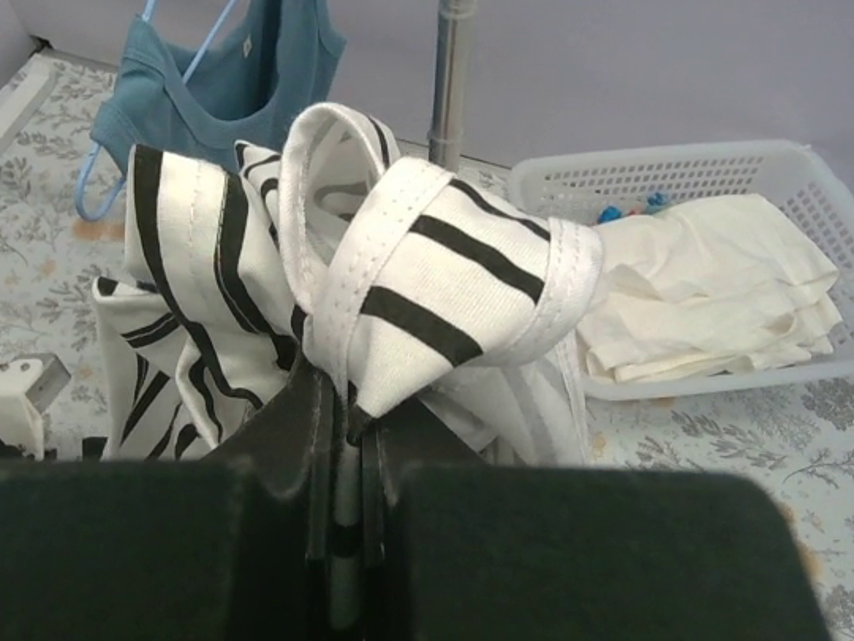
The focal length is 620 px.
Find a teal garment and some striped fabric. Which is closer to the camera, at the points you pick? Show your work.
Teal garment: at (272, 67), depth ≈ 47.0 cm
Striped fabric: at (350, 250), depth ≈ 10.3 cm
Comparison: 10.3 < 47.0
Closer: striped fabric
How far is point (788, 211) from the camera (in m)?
0.68
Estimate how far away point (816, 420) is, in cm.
61.2
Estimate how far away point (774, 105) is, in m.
0.63
